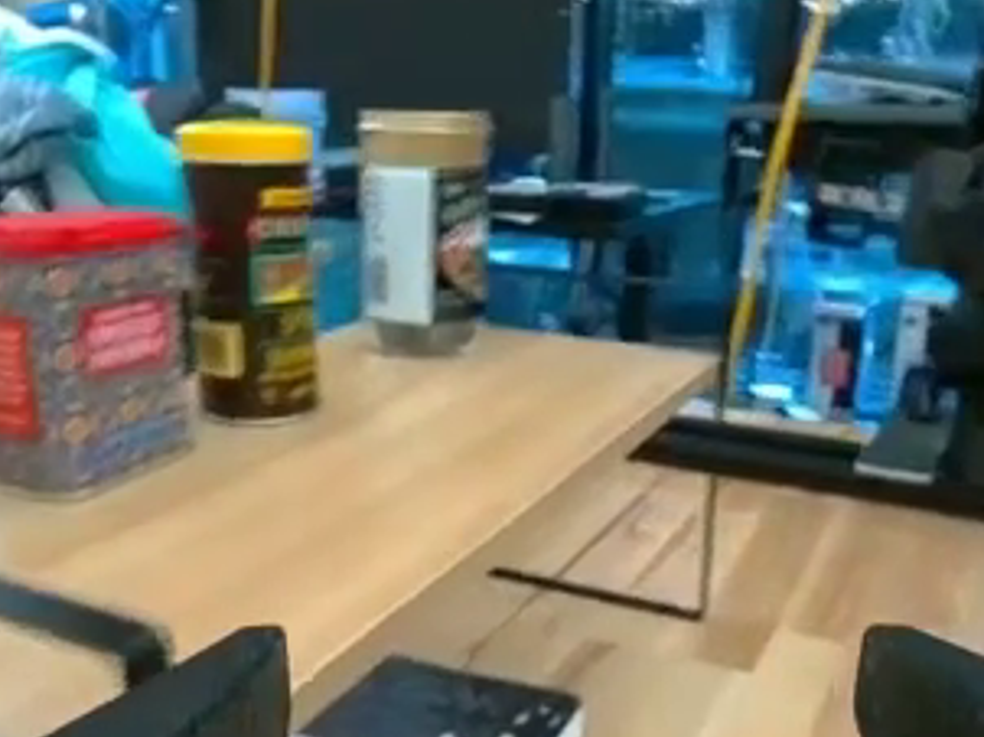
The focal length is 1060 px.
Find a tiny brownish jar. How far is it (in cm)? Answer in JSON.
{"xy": [249, 154], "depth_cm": 35.8}
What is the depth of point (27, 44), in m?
1.203
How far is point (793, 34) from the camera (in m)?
1.166
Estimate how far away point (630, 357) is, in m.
0.514
